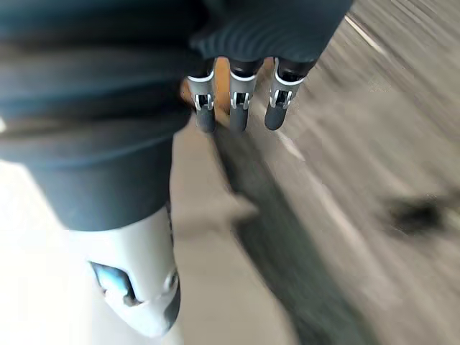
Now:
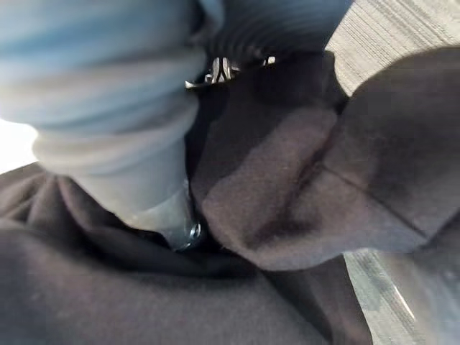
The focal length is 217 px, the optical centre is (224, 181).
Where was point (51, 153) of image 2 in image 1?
moved
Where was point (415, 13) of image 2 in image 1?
out of view
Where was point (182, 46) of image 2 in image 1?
on the gripper
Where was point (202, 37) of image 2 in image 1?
on the gripper
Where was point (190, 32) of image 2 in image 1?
on the gripper
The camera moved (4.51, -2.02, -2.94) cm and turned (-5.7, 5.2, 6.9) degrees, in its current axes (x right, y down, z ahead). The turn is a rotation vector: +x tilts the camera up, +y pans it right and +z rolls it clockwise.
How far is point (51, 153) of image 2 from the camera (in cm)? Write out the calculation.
Match in image 1: it moved, so can't triangulate
Estimated depth ≈ 5.6 cm
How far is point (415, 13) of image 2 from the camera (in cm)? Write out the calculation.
Match in image 1: out of view, so can't triangulate
Estimated depth ≈ 56.0 cm
